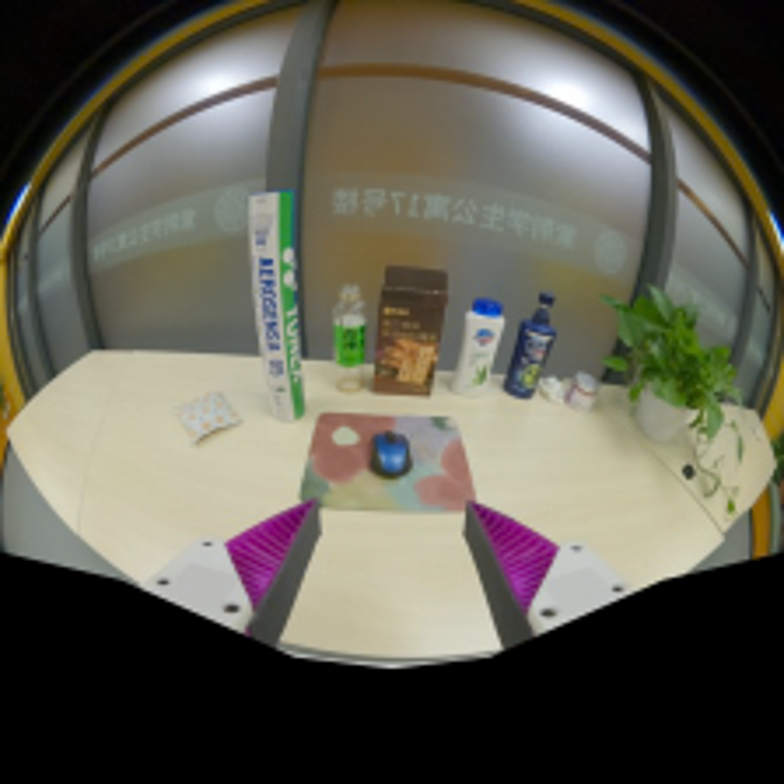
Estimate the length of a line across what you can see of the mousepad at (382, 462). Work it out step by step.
Real size ~ 25.3 cm
Endpoints: (309, 462), (467, 462)
Apparent size = 467 - 309 = 158 px
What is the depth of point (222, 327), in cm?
75.8
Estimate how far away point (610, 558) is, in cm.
31.9
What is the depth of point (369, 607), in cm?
28.6
